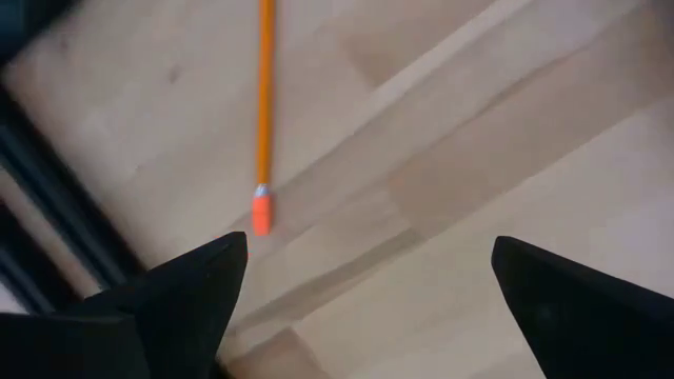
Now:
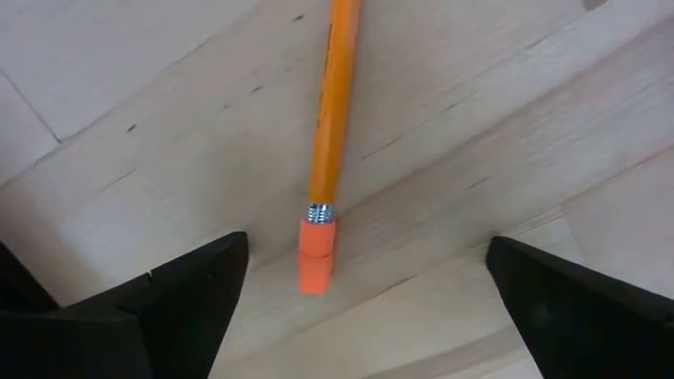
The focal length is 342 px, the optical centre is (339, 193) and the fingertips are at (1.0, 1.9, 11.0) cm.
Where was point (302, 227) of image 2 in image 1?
[253, 198]
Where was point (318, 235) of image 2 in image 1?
[261, 201]
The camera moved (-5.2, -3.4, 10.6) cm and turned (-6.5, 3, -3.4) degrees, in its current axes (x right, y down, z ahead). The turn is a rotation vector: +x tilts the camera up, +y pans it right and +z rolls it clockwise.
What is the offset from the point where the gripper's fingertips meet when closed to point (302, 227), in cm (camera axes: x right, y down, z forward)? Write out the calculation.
In image 1: (253, 198)
Lens distortion: small
Corrected for the turn = (253, 198) rotated by (6.5, -3, 3.4) degrees = (234, 153)
Parallax in y = 153 - 227 = -74 px
Pixels from centre = 153 - 193 = -40 px
Depth = (focal length * move down - pixels from centre * move ahead) / parallax = (342 * (-3.4) - (-40) * 10.6) / (-74) = (-1162.8 - (-424)) / (-74) = -738.8 / (-74) = 10.0 cm
Right of the camera = (x - centre x) * depth / focal length = (302 - 339) * 10.0 / 342 = -1.1 cm
Down from the camera = (y - centre y) * depth / focal length = (227 - 193) * 10.0 / 342 = 1.0 cm
Offset = (right, down, depth) - fingertips = (-1.1, 1.0, 10.0) - (1.0, 1.9, 11.0) = (-2.1, -0.9, -1.0) cm
Would the fingertips close on that exact spot? maybe
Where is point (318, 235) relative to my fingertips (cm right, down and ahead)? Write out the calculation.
In image 1: (261, 201)
Lens distortion: small
Corrected for the turn = (261, 201) rotated by (6.5, -3, 3.4) degrees = (242, 157)
Parallax in y = 157 - 235 = -78 px
Pixels from centre = 157 - 193 = -36 px
Depth = (focal length * move down - pixels from centre * move ahead) / parallax = (342 * (-3.4) - (-36) * 10.6) / (-78) = (-1162.8 - (-381.6)) / (-78) = -781.2 / (-78) = 10.0 cm
Right of the camera = (x - centre x) * depth / focal length = (318 - 339) * 10.0 / 342 = -0.6 cm
Down from the camera = (y - centre y) * depth / focal length = (235 - 193) * 10.0 / 342 = 1.2 cm
Offset = (right, down, depth) - fingertips = (-0.6, 1.2, 10.0) - (1.0, 1.9, 11.0) = (-1.6, -0.7, -1.0) cm
Would the fingertips close on that exact spot? yes
